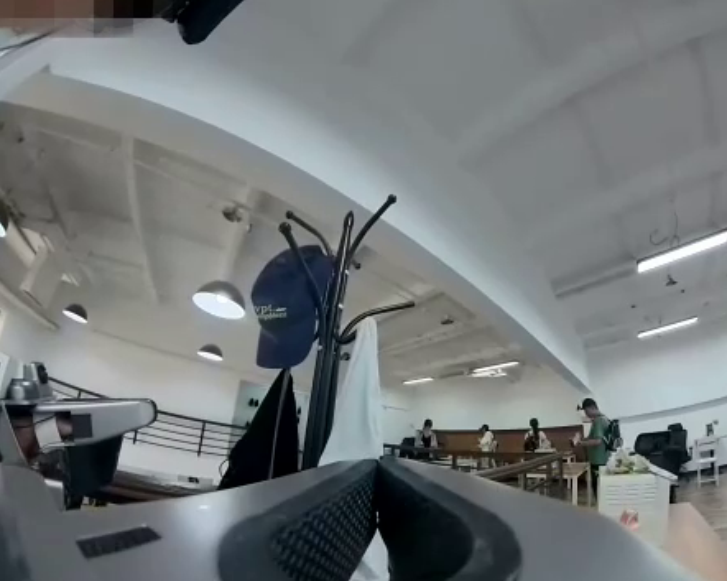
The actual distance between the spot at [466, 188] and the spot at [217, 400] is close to 6.36 m.
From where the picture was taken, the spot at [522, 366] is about 5.15 m away.
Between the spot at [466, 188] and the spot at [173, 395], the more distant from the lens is the spot at [173, 395].
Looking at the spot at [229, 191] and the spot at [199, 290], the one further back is the spot at [229, 191].
